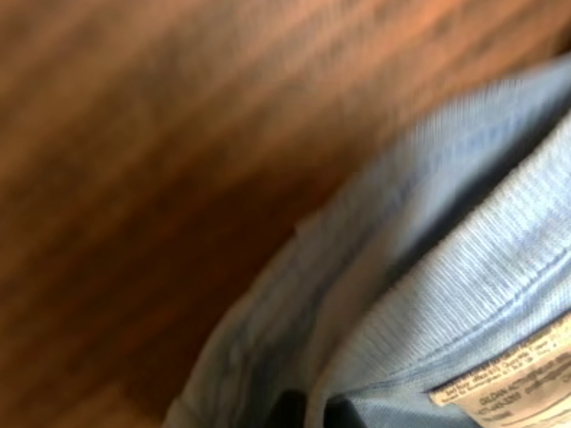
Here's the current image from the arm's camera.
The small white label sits 5.5 cm from the gripper's fingertips.
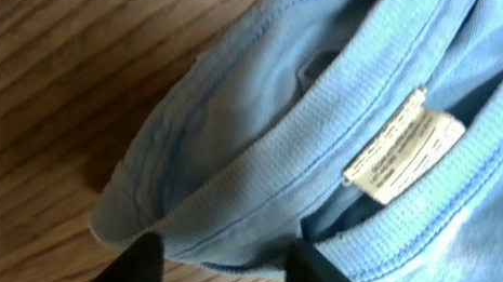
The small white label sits 6.2 cm from the gripper's fingertips.
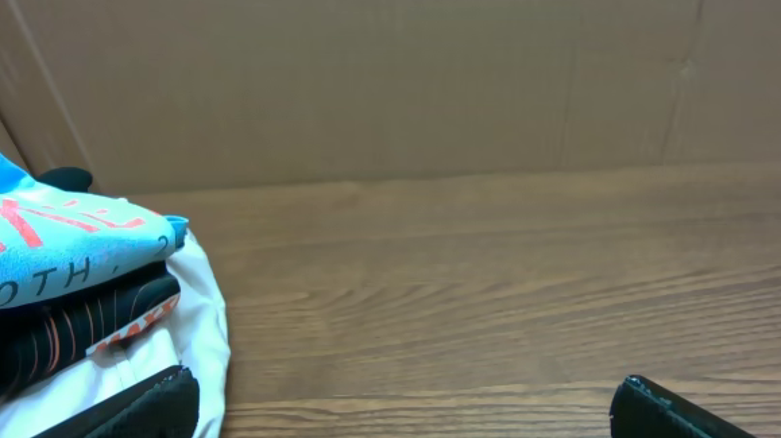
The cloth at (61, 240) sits 21.3 cm from the gripper's fingertips.
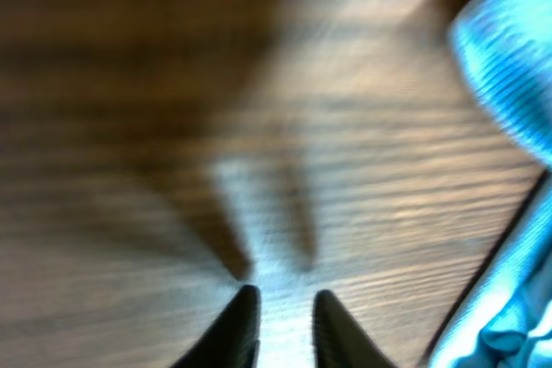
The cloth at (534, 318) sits 10.5 cm from the gripper's fingertips.
